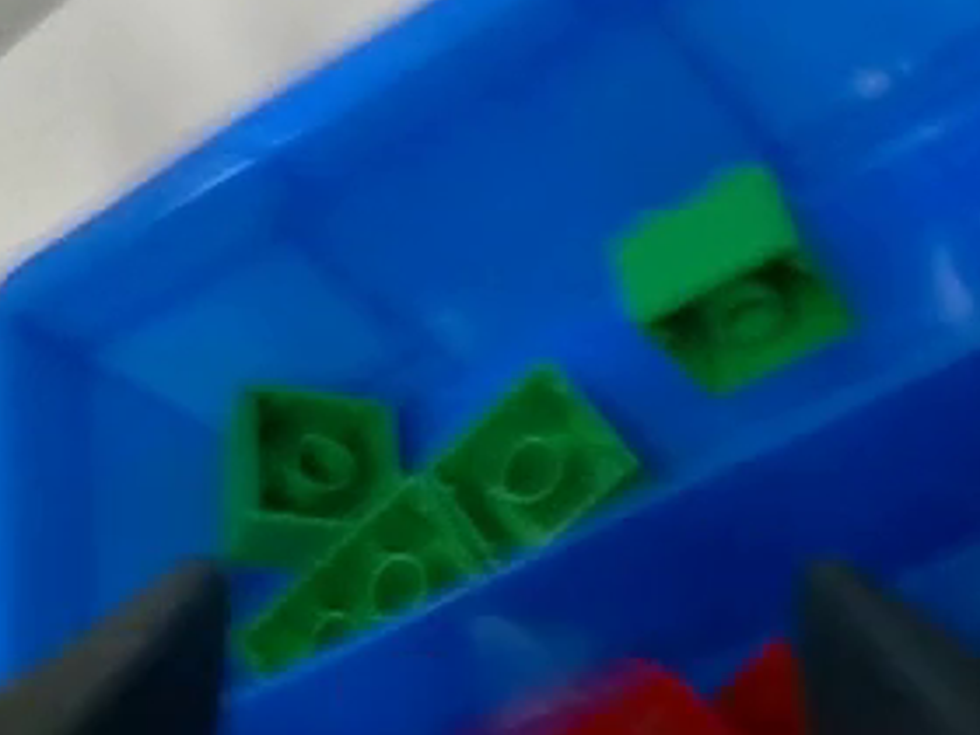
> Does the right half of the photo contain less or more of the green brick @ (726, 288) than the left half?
More.
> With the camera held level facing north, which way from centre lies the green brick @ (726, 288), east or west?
East.
